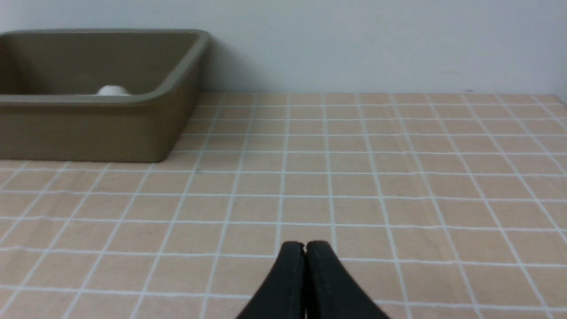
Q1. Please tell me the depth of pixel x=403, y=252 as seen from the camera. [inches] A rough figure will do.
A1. roughly 13 inches

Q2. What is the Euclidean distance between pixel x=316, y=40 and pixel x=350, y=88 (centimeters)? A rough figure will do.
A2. roughly 9 centimeters

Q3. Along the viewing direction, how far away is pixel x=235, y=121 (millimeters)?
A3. roughly 521 millimeters

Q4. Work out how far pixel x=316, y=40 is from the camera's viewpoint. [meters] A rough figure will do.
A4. roughly 0.55 meters

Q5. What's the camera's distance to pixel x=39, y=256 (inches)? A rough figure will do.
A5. roughly 13 inches

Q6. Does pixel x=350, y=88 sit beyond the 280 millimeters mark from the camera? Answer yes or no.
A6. yes

